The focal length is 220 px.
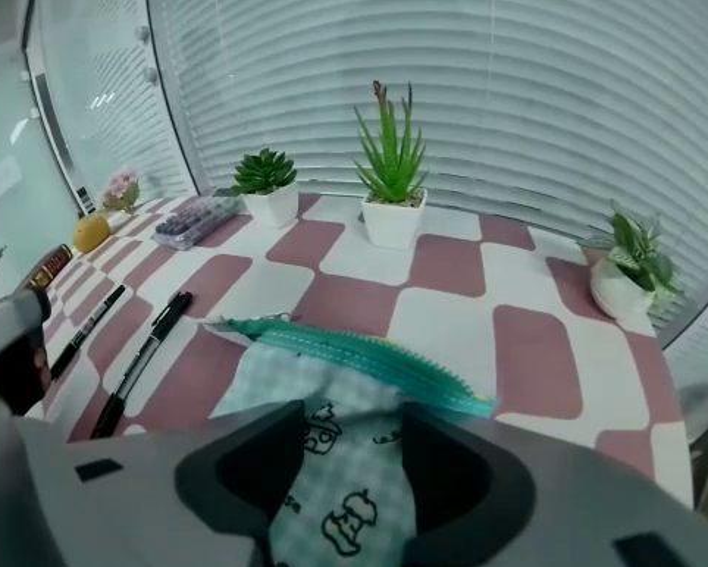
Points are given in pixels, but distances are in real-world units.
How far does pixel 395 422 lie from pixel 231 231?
0.921ft

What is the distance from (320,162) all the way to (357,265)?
22.4 centimetres

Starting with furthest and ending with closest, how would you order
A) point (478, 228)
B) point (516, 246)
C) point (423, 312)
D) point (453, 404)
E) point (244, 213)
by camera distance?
point (244, 213)
point (478, 228)
point (516, 246)
point (423, 312)
point (453, 404)

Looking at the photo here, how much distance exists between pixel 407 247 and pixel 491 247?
0.090 m

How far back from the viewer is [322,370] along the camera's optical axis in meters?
0.104

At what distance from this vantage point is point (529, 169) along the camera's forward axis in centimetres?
21.6

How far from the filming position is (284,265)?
20.2 centimetres

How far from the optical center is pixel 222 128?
1.100ft

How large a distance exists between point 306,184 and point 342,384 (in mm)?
347

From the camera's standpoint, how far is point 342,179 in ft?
1.082

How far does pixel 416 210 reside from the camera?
0.562 feet

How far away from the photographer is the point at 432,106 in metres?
0.219

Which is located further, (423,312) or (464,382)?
(423,312)

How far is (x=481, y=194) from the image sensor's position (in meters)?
0.263

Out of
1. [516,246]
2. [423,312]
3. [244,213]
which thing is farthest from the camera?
[244,213]

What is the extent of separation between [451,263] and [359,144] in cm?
21.6

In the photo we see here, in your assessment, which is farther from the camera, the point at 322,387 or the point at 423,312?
the point at 423,312

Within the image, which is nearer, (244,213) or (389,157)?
(389,157)

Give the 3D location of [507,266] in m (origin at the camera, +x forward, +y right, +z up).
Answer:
(0.182, 0.142, 0.017)

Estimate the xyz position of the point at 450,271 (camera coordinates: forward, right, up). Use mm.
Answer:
(181, 82, 11)

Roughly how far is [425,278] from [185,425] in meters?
0.199

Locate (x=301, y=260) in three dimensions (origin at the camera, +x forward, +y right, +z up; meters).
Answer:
(0.205, -0.049, 0.022)

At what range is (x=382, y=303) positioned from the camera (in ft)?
0.524
